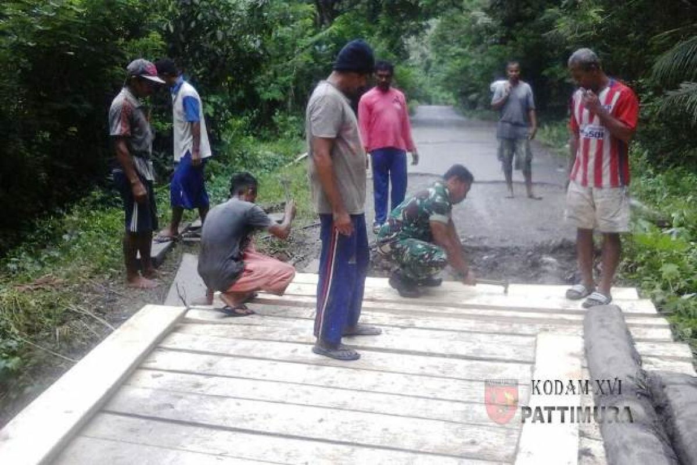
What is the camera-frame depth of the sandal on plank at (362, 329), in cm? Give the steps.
Edge pixels: (344, 332), (381, 330)
Physical size parallel to the image plane: about 22.5 cm
Apparent size = sqrt((381 - 344)^2 + (332 - 330)^2) = 37 px
Focal length: about 730 px
Distance = focal length * physical size / apparent size = 730 * 22.5 / 37 = 443.9 cm
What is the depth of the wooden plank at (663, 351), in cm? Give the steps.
Edge pixels: (637, 350), (691, 351)
Physical size parallel to the image plane: about 29.5 cm
Apparent size = sqrt((691 - 637)^2 + (351 - 350)^2) = 54 px
Distance = focal length * physical size / apparent size = 730 * 29.5 / 54 = 398.8 cm
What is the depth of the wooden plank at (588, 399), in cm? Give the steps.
Edge pixels: (584, 365), (596, 440)
Physical size parallel to the image plane: about 32.6 cm
Apparent size = sqrt((596 - 584)^2 + (440 - 365)^2) = 76 px
Distance = focal length * physical size / apparent size = 730 * 32.6 / 76 = 313.1 cm
